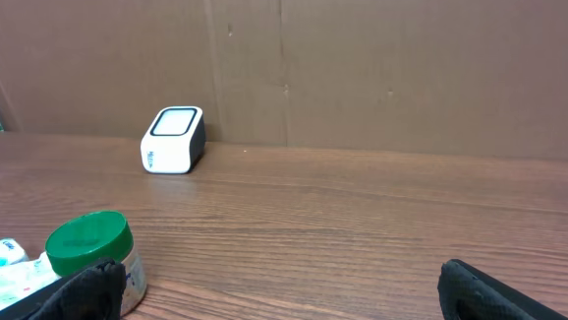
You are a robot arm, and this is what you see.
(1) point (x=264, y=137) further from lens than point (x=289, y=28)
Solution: yep
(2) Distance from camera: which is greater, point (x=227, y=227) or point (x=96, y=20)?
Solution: point (x=96, y=20)
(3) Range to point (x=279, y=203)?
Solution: 46.8 cm
